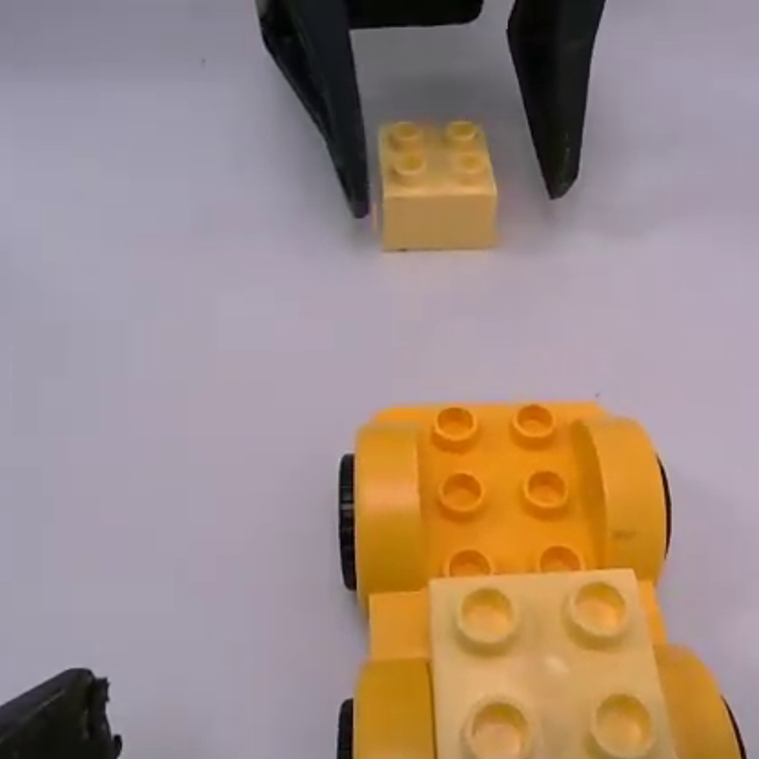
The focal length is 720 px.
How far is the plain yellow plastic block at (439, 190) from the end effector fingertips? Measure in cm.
Approximately 14.6 centimetres

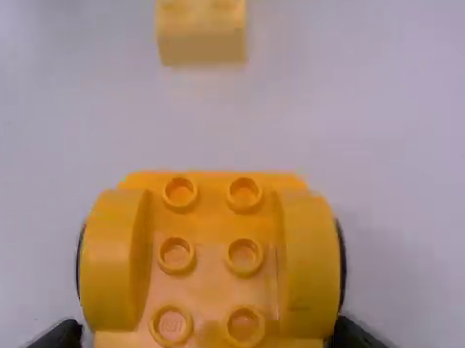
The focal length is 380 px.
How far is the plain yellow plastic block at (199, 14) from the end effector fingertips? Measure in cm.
Approximately 10.5 centimetres

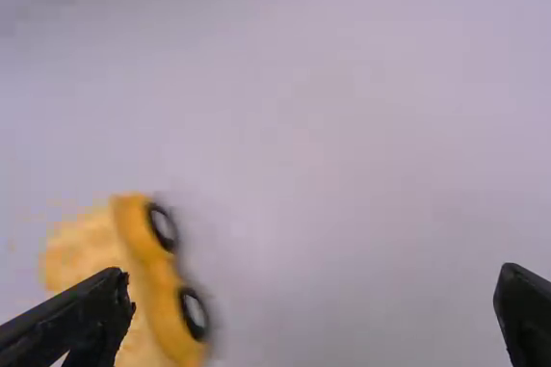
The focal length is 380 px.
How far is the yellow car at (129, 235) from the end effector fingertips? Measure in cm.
Approximately 12.4 centimetres

